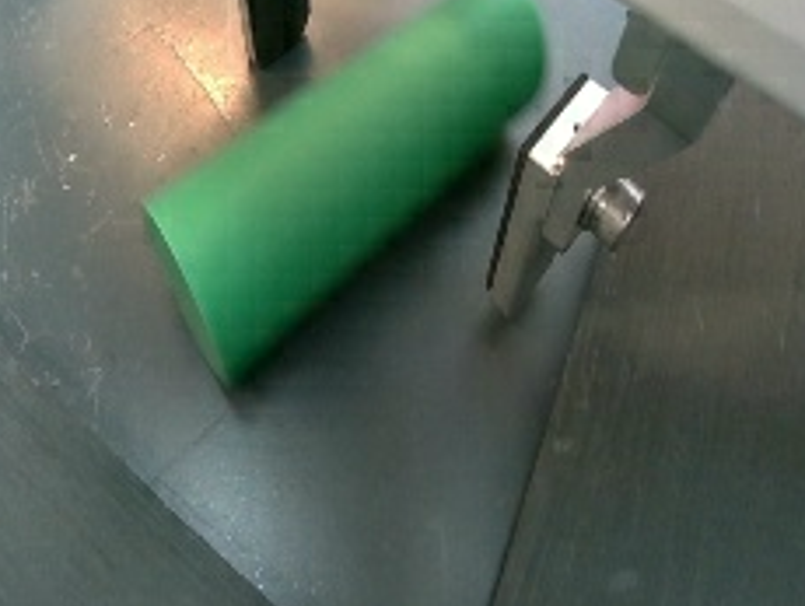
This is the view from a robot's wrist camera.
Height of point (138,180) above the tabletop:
0.0 in
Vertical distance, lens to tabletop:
4.6 in
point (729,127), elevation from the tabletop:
1.1 in
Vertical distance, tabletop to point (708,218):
1.1 in
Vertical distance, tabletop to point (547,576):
0.6 in
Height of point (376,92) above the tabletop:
1.2 in
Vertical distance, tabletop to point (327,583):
0.0 in
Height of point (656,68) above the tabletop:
2.3 in
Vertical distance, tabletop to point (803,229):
1.5 in
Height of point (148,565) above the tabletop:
0.7 in
